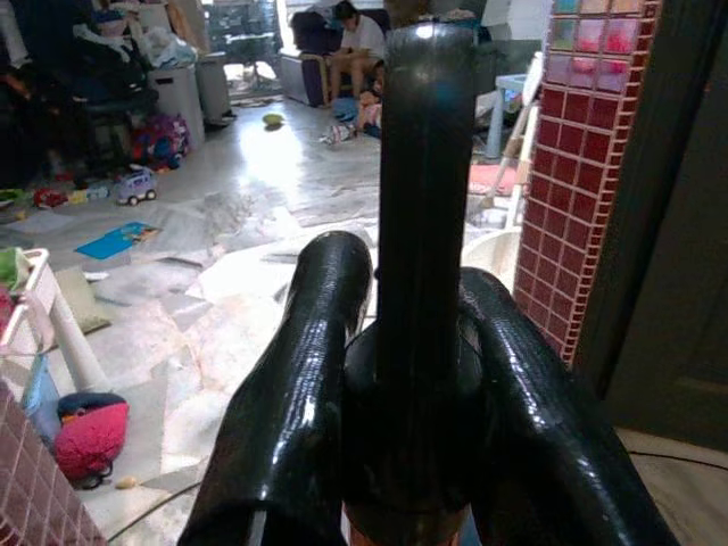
Question: Is it the spot at pixel x=164, y=342 or the spot at pixel x=680, y=503 that's closer to the camera? Answer in a sentence.
Answer: The spot at pixel x=680, y=503 is closer.

Question: At what distance from the camera does the spot at pixel x=101, y=481 appear? Tell me briefly.
Answer: Depth: 37.6 inches.

Question: Roughly how much farther back than the spot at pixel x=456, y=246 is the spot at pixel x=232, y=315? Tell me briefly.
Answer: Just about 53.2 inches.

Question: Give me the depth of the spot at pixel x=543, y=76. Tell me briefly.
Answer: 30.2 inches, roughly.

Question: What's the distance from my viewpoint to the spot at pixel x=239, y=331? Tell me briefly.
Answer: Around 53.0 inches.

Question: Say how far the spot at pixel x=680, y=503 is from the spot at pixel x=164, y=342. Tell me briefly.
Answer: Best guess: 49.8 inches.

